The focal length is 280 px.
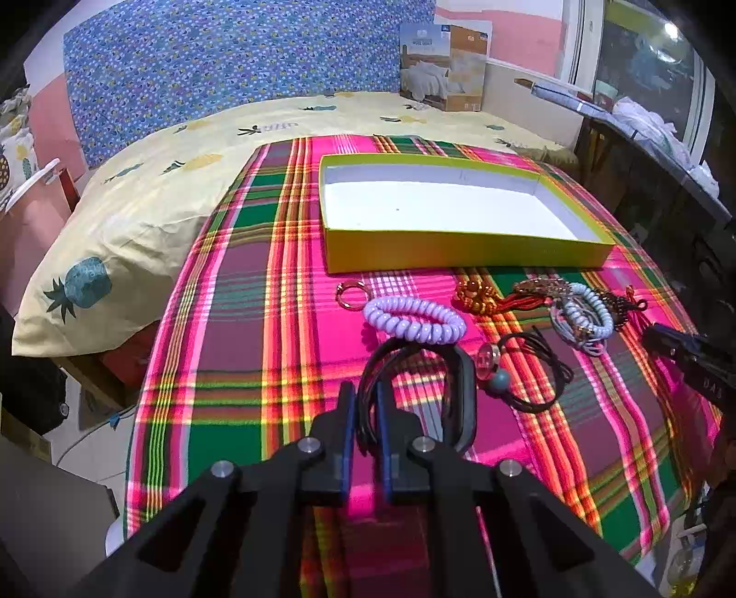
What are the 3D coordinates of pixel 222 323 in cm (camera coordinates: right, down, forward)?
(-8.3, 0.4, 15.3)

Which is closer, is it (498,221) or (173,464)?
(173,464)

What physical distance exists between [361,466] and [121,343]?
59.5 centimetres

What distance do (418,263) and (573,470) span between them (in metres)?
0.16

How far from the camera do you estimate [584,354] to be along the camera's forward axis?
151 millimetres

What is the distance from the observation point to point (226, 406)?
0.396 ft

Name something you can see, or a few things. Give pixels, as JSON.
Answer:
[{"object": "black band", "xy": [460, 396]}]

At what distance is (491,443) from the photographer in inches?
4.58

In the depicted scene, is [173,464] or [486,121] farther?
[486,121]

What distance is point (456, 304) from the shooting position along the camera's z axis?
172 millimetres

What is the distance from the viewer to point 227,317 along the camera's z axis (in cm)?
15.5

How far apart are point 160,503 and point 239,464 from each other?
0.05 metres

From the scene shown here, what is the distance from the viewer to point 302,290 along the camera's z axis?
0.568 ft

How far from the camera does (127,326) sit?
0.42m

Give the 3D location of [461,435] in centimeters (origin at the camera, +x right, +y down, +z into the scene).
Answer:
(4.0, 5.0, 10.5)

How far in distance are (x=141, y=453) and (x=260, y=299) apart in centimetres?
11.6

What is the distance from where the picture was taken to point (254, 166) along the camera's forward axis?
0.31 m

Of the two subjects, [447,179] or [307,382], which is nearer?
[307,382]
